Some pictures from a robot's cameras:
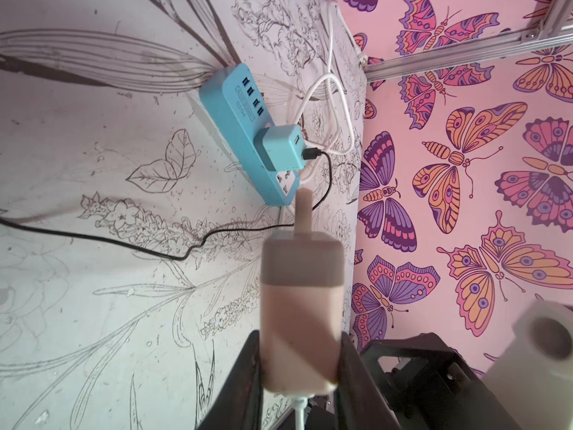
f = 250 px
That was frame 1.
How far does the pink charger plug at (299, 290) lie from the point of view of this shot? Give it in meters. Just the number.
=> 0.075
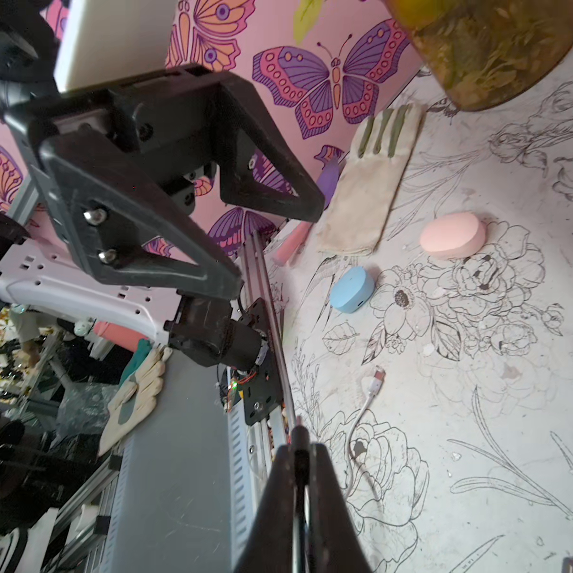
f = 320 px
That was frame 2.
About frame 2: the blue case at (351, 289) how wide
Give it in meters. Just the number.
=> 0.042
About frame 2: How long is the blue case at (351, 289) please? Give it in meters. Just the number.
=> 0.060
